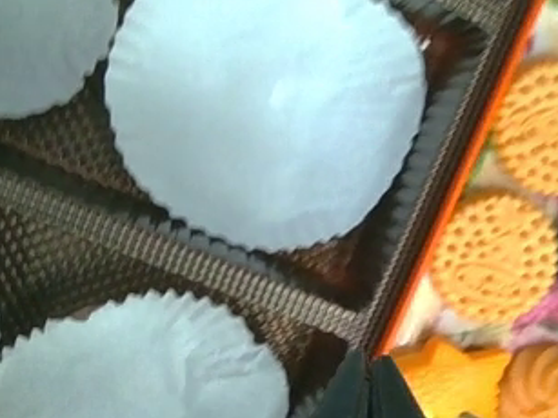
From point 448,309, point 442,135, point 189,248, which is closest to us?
point 189,248

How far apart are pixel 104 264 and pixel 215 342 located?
1.72 inches

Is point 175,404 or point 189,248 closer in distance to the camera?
point 189,248

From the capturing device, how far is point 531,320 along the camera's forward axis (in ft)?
0.945

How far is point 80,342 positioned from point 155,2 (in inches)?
4.37

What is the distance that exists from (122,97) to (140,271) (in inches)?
2.19

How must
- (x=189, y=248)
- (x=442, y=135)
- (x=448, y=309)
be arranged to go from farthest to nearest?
(x=448, y=309) → (x=442, y=135) → (x=189, y=248)

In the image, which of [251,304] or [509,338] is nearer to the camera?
[251,304]

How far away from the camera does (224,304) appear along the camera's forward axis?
0.260 metres

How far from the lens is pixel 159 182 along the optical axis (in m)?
0.254

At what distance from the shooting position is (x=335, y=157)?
0.263 m

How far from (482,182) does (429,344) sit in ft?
0.203

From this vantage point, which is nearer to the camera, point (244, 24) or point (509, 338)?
point (244, 24)

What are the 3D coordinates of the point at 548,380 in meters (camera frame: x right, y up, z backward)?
(0.101, -0.064, -0.279)

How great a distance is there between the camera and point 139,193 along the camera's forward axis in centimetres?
25.6

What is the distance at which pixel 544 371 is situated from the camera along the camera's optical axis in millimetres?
281

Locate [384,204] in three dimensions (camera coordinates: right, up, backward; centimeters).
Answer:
(3.7, 0.1, -26.8)

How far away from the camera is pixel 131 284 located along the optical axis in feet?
0.865

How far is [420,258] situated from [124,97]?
106mm

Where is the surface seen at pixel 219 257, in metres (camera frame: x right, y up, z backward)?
(-0.018, -0.015, -0.245)

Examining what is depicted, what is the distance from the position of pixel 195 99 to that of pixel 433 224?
0.087m

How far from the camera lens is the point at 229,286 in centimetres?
25.2

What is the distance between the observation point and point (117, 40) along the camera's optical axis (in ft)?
0.837
